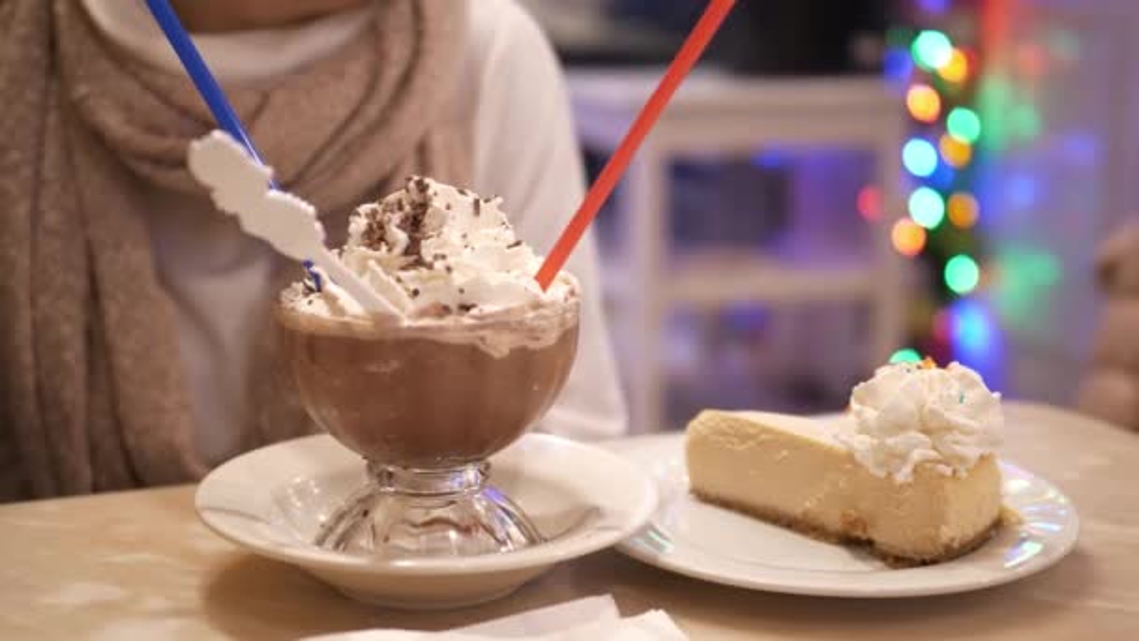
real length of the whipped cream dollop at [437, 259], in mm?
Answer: Looks like 109 mm.
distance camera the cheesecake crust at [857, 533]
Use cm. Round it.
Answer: I'd say 88 cm.
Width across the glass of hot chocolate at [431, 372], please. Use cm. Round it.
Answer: Approximately 14 cm.
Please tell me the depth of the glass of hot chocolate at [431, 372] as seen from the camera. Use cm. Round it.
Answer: Roughly 80 cm.
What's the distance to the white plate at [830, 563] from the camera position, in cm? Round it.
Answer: The camera is 87 cm from the white plate at [830, 563].
